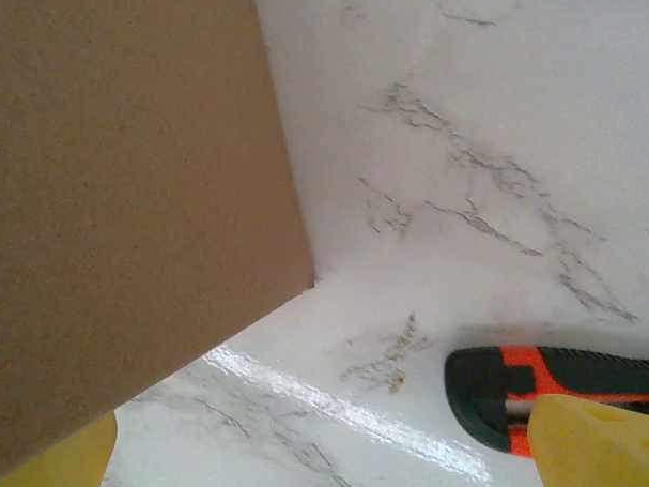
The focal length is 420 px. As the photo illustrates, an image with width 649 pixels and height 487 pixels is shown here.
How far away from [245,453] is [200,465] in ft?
0.08

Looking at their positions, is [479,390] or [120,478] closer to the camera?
[479,390]

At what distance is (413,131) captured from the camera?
16.7 cm

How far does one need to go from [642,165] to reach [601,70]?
0.04 metres

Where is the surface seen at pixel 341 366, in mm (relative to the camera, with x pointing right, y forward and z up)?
(7, 179, -52)

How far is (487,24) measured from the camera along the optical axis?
0.16 meters

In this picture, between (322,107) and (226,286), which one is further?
(322,107)

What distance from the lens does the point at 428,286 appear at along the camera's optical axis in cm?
16.9

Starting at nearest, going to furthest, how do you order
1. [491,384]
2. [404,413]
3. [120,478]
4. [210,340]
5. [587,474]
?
[587,474] < [210,340] < [491,384] < [404,413] < [120,478]

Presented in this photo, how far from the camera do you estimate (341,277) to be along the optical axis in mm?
177

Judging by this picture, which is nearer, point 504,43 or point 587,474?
point 587,474

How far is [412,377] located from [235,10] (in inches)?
6.20

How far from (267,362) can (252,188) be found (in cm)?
8.3

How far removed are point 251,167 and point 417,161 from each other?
0.217 ft

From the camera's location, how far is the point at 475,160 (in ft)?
0.53

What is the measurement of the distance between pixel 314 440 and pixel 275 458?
0.02m

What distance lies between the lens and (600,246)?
0.506 ft

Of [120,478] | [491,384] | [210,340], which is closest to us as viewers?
[210,340]

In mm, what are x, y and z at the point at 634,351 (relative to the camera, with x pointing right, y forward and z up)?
(114, 153, -40)

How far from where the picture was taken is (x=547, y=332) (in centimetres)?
16.0

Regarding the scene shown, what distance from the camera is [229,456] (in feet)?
0.63

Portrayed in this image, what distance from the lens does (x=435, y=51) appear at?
0.538 ft

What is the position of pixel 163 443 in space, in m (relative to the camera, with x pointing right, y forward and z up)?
(-0.079, 0.200, -0.097)
